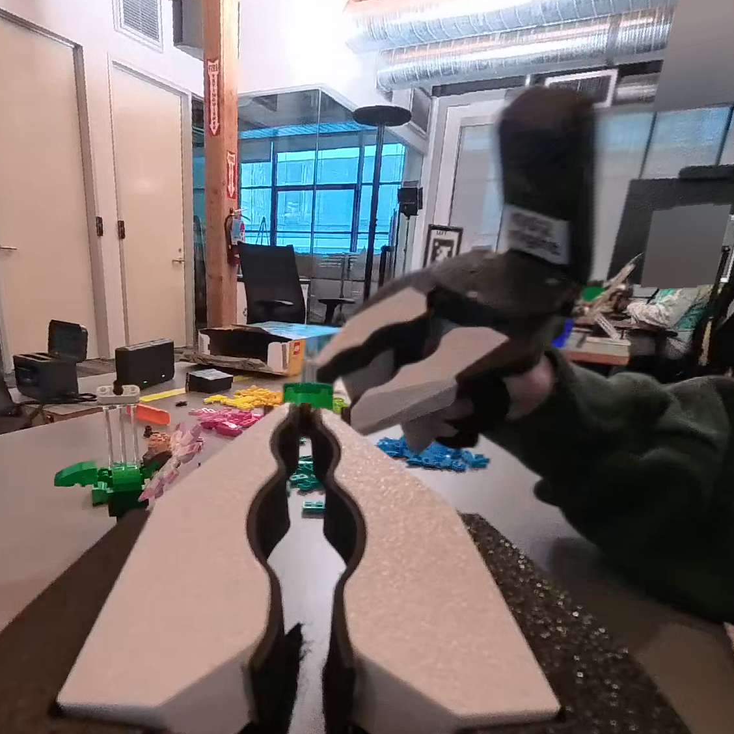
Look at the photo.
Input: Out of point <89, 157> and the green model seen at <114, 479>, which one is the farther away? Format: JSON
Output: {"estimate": "point <89, 157>"}
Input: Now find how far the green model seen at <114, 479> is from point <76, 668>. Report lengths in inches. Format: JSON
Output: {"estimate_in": 10}
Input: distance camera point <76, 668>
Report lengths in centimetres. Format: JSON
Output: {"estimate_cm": 6}
